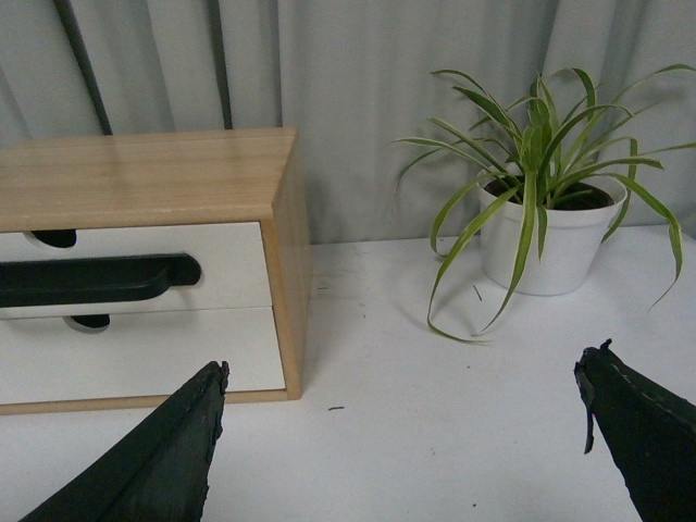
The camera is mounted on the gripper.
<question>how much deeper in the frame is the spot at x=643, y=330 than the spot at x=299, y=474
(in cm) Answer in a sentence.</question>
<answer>It's 14.6cm farther away.</answer>
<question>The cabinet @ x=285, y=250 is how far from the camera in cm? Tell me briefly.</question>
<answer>Looks like 37.6cm.</answer>
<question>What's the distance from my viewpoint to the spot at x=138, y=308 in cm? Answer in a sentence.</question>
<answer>The spot at x=138, y=308 sits about 36.8cm away.</answer>
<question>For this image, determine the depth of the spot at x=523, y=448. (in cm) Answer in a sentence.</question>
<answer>The spot at x=523, y=448 sits about 38.7cm away.</answer>
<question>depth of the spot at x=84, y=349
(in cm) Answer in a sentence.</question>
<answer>That's 39.3cm.</answer>
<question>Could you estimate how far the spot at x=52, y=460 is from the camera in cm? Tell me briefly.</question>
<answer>Maybe 39.5cm.</answer>
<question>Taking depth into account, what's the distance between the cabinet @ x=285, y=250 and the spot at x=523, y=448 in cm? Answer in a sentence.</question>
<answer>It's about 27.7cm.</answer>
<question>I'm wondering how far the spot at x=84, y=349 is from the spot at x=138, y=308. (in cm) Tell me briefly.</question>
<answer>roughly 7.8cm</answer>
